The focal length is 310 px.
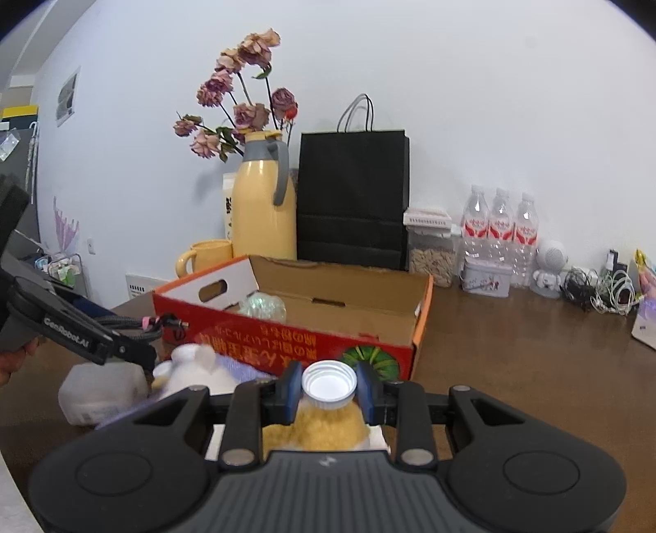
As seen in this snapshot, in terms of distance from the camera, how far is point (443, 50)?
0.535m

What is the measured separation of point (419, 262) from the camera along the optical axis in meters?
0.621

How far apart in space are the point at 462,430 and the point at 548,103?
821 mm

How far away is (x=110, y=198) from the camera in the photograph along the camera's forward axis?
3.661 ft

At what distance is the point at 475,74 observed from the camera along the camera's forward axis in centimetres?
53.1

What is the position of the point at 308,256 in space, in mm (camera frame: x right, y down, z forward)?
(-51, -96, 724)

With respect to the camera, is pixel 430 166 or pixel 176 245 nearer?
pixel 430 166

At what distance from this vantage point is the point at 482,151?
59.9cm

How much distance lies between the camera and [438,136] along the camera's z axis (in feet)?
2.058

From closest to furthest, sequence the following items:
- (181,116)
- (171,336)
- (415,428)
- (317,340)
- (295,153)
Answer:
(415,428)
(317,340)
(171,336)
(295,153)
(181,116)

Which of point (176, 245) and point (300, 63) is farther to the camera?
point (176, 245)

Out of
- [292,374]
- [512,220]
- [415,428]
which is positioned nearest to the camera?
[415,428]

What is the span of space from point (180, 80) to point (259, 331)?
1.087 meters

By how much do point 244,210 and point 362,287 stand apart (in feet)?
0.949

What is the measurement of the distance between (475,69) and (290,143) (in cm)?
53.4

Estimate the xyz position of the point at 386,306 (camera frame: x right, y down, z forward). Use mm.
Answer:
(91, 16, 479)

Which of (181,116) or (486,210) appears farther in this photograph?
(181,116)

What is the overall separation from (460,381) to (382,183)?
1.471ft

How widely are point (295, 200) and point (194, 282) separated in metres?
0.296

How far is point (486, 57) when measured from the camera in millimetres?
501

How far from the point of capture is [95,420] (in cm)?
20.2

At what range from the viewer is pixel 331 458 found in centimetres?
5.6

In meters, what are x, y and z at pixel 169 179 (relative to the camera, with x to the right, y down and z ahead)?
(-0.591, -0.432, 0.957)
